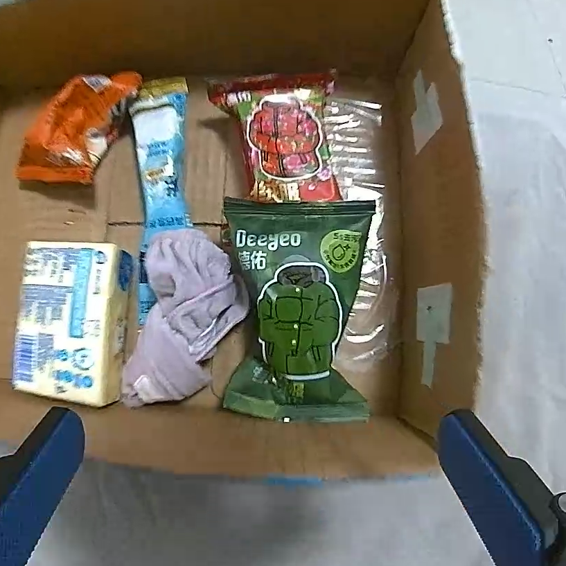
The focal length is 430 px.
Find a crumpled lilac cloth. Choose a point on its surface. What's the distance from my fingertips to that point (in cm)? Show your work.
Where the fingertips would meet: at (263, 407), depth ~ 12.9 cm
Crumpled lilac cloth: at (187, 311), depth ~ 22.3 cm
Ahead = object depth - fingertip depth = 22.3 - 12.9 = 9.4 cm
Right of the fingertips ~ -3.9 cm
Down from the fingertips ~ -2.5 cm
Total distance = sqrt(ahead**2 + right**2 + down**2) = sqrt(9.4**2 + (-3.9)**2 + (-2.5)**2) = 10.5 cm
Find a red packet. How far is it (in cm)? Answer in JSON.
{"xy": [287, 138], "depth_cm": 24.5}
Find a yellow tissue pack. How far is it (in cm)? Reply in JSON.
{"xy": [69, 311], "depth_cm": 22.0}
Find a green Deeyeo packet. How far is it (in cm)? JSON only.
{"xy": [298, 304], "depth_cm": 21.1}
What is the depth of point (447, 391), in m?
0.181
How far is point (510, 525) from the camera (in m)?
0.067
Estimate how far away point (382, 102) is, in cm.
27.5
